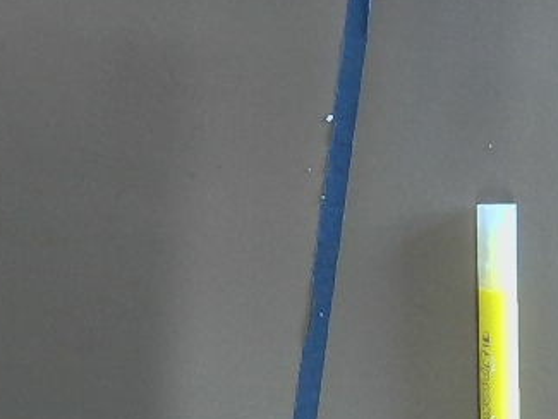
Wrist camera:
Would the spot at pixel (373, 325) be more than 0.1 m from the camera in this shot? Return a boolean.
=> true
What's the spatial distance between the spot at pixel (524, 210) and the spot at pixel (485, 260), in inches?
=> 1.1 in
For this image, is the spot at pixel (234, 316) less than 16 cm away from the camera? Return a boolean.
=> false
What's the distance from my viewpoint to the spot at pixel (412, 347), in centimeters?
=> 34.9 cm
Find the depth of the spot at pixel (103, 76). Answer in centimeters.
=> 34.0 cm
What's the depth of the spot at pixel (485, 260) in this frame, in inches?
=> 13.5 in
